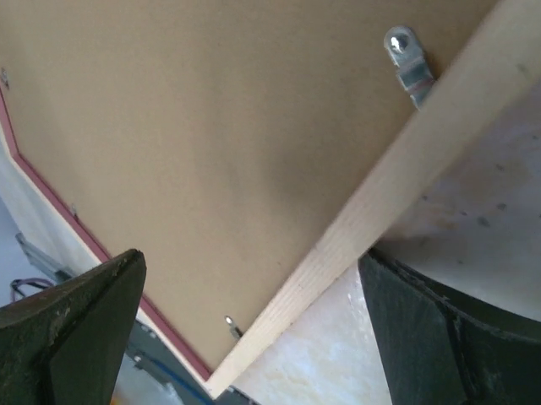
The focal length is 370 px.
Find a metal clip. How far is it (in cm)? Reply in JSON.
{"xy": [403, 46], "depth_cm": 10.1}
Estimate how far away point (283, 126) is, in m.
0.143
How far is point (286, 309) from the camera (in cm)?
19.8
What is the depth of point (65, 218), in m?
0.385
